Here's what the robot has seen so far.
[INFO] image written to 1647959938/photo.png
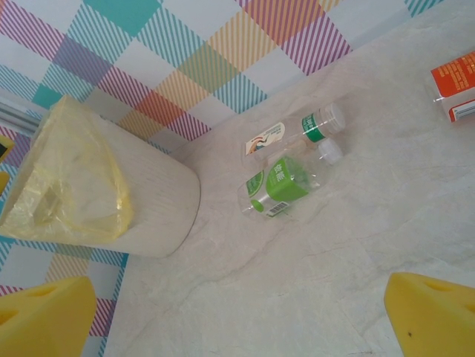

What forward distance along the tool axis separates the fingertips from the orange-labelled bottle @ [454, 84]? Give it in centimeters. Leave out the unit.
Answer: 21.6
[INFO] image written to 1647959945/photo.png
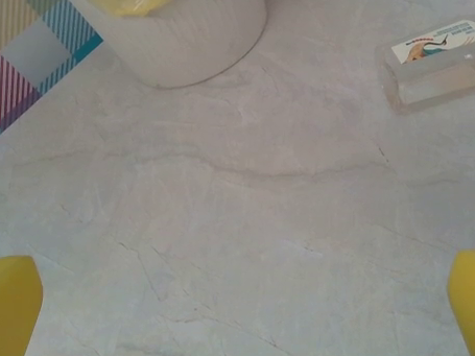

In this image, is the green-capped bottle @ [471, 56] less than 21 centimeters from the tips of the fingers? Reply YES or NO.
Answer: NO
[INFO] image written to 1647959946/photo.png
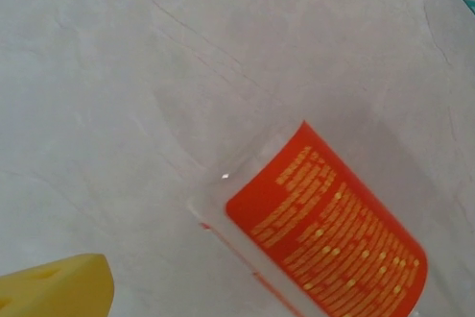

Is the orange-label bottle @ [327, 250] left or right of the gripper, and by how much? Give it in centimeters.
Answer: right: 1.0
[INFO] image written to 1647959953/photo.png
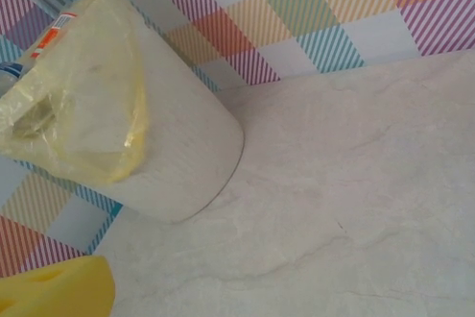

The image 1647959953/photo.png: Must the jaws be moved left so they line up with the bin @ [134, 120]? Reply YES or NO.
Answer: YES
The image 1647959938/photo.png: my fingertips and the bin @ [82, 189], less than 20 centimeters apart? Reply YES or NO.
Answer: NO
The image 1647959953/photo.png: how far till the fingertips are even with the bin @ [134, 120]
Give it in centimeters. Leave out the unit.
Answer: 35.2
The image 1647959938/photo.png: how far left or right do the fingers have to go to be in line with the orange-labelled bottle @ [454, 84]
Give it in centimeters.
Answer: right: 20.5
